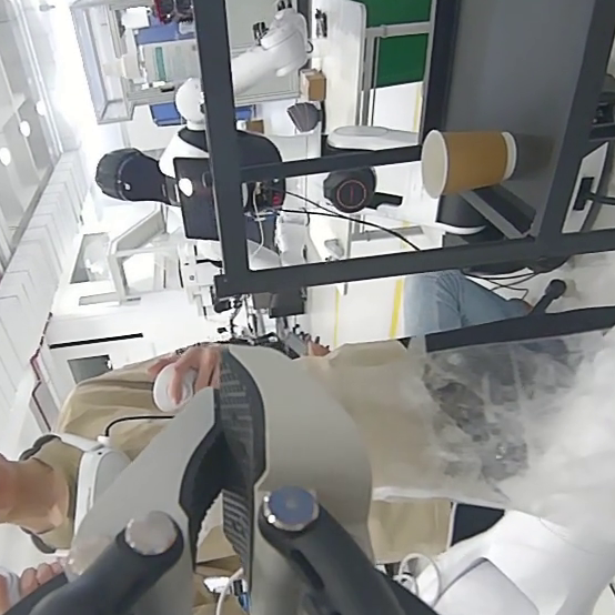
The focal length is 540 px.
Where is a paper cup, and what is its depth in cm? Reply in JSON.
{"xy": [456, 162], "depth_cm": 59.8}
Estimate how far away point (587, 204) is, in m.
1.34
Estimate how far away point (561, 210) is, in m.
0.54
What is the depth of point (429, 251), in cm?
57.6
